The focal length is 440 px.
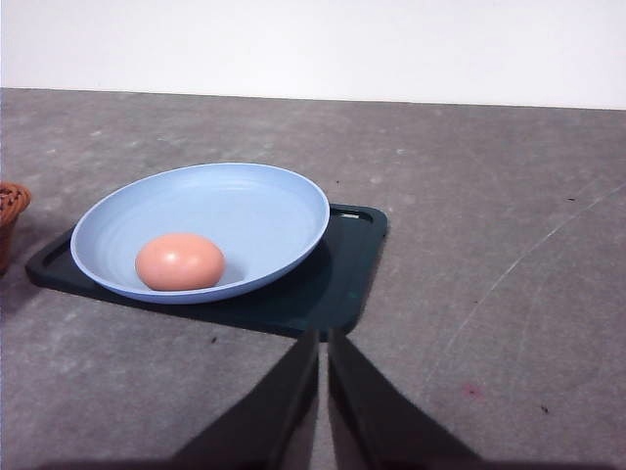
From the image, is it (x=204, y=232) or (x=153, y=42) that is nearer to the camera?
(x=204, y=232)

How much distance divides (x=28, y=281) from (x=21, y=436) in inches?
5.85

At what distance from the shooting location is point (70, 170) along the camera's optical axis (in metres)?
0.516

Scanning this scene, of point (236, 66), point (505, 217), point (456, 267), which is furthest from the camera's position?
point (236, 66)

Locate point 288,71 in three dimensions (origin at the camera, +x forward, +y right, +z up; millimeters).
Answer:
(710, -54, 259)

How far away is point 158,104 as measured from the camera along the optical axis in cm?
72.7

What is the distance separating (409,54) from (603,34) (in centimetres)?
25.4

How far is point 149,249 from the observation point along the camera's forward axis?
0.967 feet

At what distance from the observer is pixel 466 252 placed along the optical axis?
1.170 ft

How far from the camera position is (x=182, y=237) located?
11.85 inches

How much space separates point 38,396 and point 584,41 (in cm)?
71.0

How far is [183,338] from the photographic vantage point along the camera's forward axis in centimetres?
28.8

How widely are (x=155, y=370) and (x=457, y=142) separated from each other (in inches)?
17.18

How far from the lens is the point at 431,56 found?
64.9 centimetres

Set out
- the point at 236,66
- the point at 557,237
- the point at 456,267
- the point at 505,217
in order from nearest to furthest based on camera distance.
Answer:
the point at 456,267 → the point at 557,237 → the point at 505,217 → the point at 236,66

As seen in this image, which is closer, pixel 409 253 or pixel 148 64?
pixel 409 253

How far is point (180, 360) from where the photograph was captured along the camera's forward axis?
10.68 inches

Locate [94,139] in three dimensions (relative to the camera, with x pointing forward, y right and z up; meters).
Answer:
(0.602, -0.307, 0.128)

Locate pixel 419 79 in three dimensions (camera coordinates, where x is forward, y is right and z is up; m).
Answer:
(0.671, 0.147, 0.233)

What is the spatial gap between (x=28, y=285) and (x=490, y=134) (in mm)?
523

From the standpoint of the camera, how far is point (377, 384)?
0.089 meters

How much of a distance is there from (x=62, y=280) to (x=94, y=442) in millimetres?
148

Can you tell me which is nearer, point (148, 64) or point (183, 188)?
point (183, 188)
